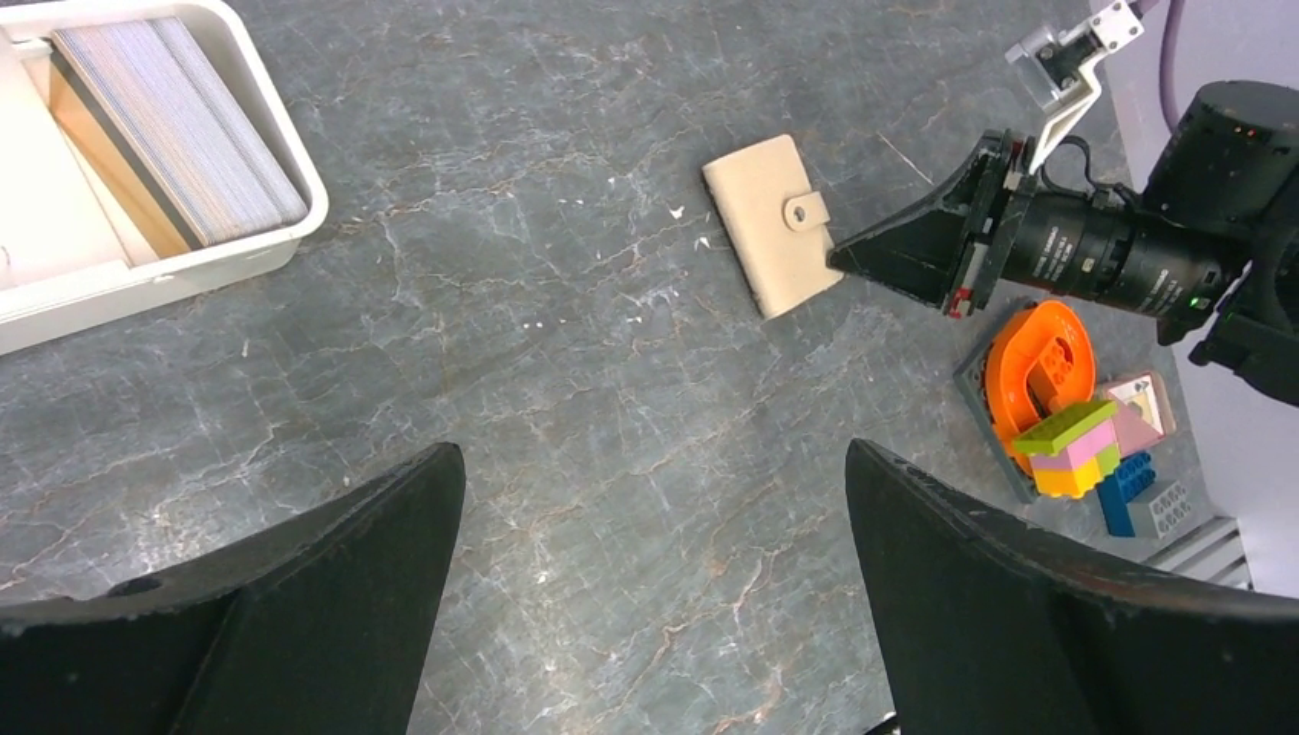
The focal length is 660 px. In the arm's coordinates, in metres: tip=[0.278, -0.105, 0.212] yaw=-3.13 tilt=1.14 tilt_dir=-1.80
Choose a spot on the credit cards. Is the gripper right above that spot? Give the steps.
Credit cards: pixel (176, 130)
Spot straight below the gripper: (461, 479)
Error right in the image ≈ -0.122 m
Error up in the image ≈ 0.121 m
Image right, in the arm's axes = (cos(yaw), sin(yaw)) = (cos(-3.13), sin(-3.13)) = (-1.000, -0.012)
Image up, in the arm's axes = (-sin(yaw), cos(yaw)) = (0.012, -1.000)
Move = error right * image right + error up * image up = -0.122 * (-1.000, -0.012) + 0.121 * (0.012, -1.000) = (0.123, -0.120) m
Goal = tip + move = (0.278, -0.105) + (0.123, -0.120) = (0.401, -0.225) m
Length of the move = sqrt(0.123^2 + (-0.120)^2) = 0.172 m
Lined up (within 0.02 m)? 0.172 >= 0.02, so no
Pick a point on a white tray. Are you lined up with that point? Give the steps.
White tray: pixel (299, 215)
Spot straight below the gripper: (461, 479)
Error right in the image ≈ -0.080 m
Error up in the image ≈ 0.098 m
Image right, in the arm's axes = (cos(yaw), sin(yaw)) = (cos(-3.13), sin(-3.13)) = (-1.000, -0.012)
Image up, in the arm's axes = (-sin(yaw), cos(yaw)) = (0.012, -1.000)
Move = error right * image right + error up * image up = -0.080 * (-1.000, -0.012) + 0.098 * (0.012, -1.000) = (0.081, -0.097) m
Goal = tip + move = (0.278, -0.105) + (0.081, -0.097) = (0.359, -0.202) m
Length of the move = sqrt(0.081^2 + (-0.097)^2) = 0.126 m
Lined up (within 0.02 m)? 0.126 >= 0.02, so no
